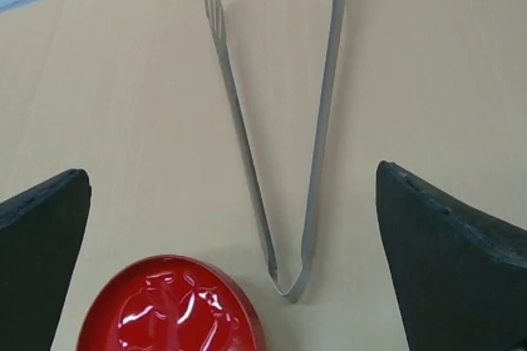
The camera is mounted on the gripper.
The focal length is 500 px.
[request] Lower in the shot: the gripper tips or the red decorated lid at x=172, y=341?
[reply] The red decorated lid at x=172, y=341
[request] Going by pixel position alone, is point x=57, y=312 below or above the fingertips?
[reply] Below
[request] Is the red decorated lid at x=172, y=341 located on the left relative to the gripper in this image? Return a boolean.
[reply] True
